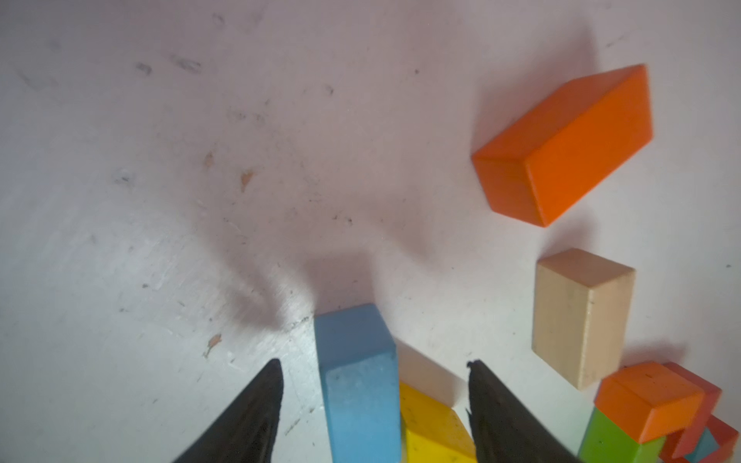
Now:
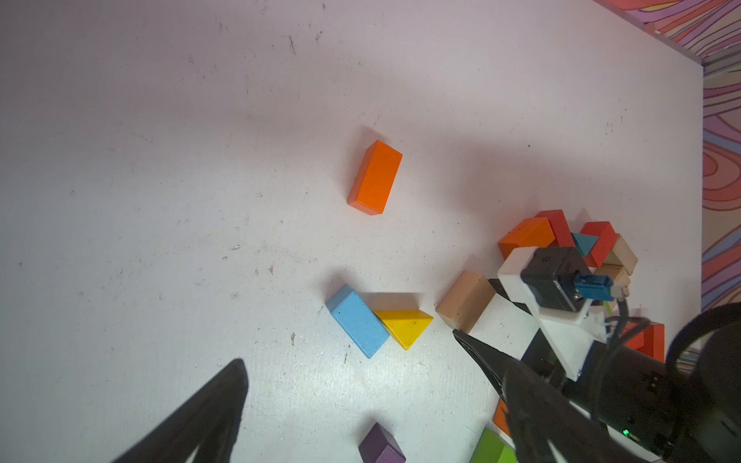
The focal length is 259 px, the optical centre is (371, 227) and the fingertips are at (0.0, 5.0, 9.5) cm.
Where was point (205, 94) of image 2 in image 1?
out of view
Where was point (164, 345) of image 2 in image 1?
out of view
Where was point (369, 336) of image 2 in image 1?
[364, 442]
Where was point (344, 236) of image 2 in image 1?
[426, 216]
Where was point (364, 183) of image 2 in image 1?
[553, 145]
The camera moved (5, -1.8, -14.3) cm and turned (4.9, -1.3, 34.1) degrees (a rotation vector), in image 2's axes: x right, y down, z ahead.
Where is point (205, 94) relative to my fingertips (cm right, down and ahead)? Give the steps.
Same point in image 1: out of view, so can't triangulate
Depth ~ 21.9 cm
Right of the camera ~ -14.1 cm
Down from the camera ~ -10.5 cm
Offset = (right, down, depth) - fingertips = (-14.1, -10.5, 21.9) - (0.0, 5.0, 9.5) = (-14.1, -15.5, 12.4) cm
Would the fingertips close on that exact spot? no
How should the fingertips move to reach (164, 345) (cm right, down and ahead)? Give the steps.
Same point in image 1: out of view, so can't triangulate
Depth ~ 20.7 cm
Right of the camera ~ -16.6 cm
Down from the camera ~ 8.9 cm
Offset = (right, down, depth) - fingertips = (-16.6, 8.9, 20.7) - (0.0, 5.0, 9.5) = (-16.6, 3.9, 11.2) cm
Would the fingertips close on that exact spot? no
